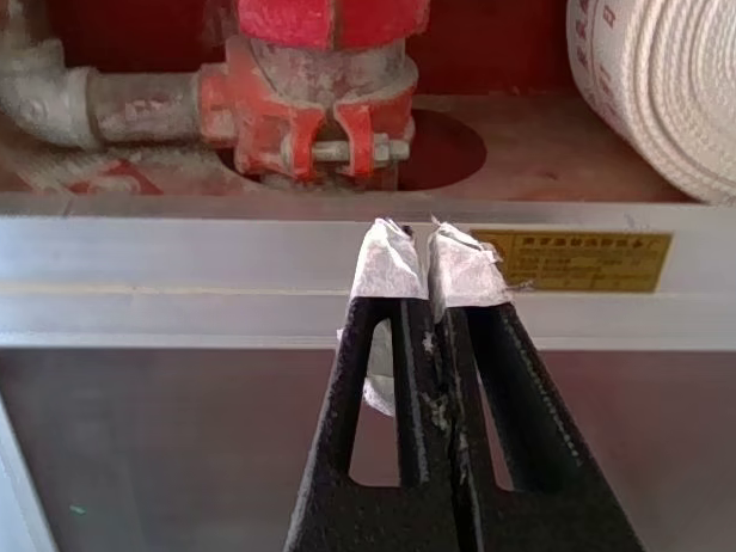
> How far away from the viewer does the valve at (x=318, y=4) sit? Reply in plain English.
Its depth is about 33.3 centimeters.
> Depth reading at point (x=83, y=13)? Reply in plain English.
That's 44.9 centimeters.
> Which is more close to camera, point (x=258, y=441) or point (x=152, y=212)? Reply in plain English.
Point (x=152, y=212) sits closer.
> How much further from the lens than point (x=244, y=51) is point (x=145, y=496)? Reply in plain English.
That's about 7.5 centimeters.
